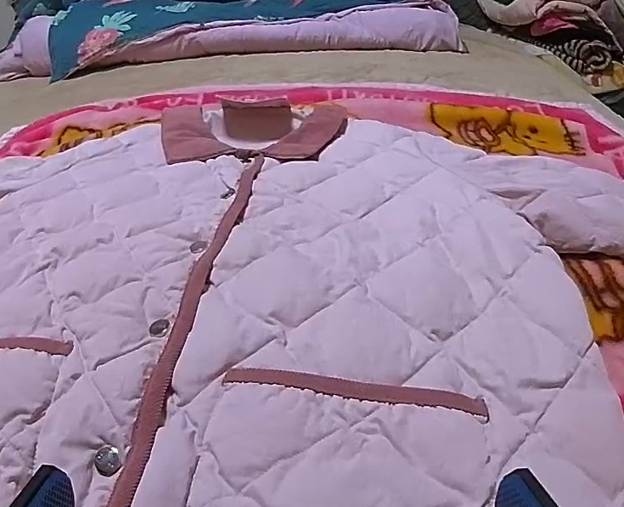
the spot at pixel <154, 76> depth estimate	121.5cm
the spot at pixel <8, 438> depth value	23.2cm
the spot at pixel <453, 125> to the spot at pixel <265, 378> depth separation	46.1cm
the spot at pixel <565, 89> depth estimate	105.8cm
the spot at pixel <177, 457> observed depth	23.0cm
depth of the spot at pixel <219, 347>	29.1cm
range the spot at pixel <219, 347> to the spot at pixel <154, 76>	110.4cm
